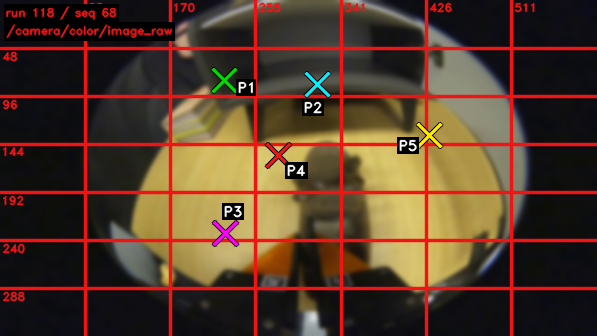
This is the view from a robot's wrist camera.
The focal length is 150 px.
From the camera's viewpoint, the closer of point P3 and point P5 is point P3.
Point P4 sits 24.6 cm from the camera.
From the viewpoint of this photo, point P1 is 16.0 cm away.
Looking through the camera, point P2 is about 16.1 cm away.
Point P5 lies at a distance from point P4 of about 30.6 cm.
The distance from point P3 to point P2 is 25.8 cm.
